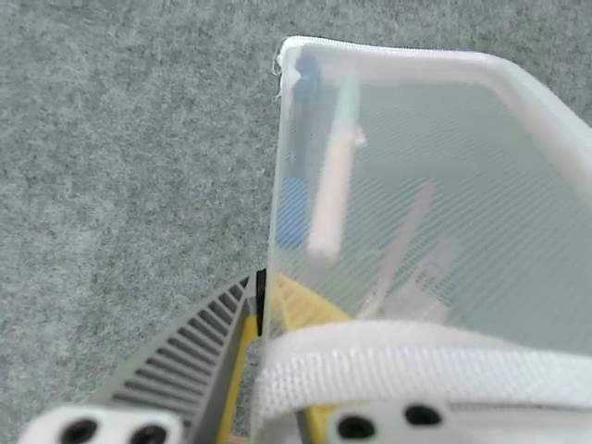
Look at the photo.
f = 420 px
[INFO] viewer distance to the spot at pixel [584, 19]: 0.24 metres
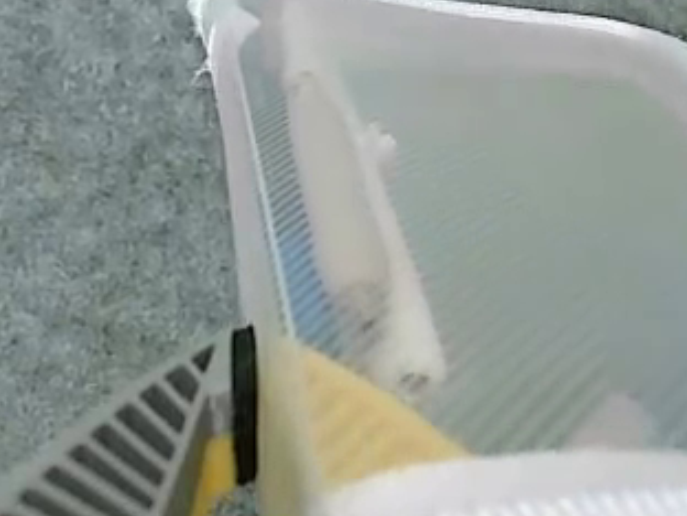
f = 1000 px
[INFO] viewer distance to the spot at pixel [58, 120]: 0.25 metres
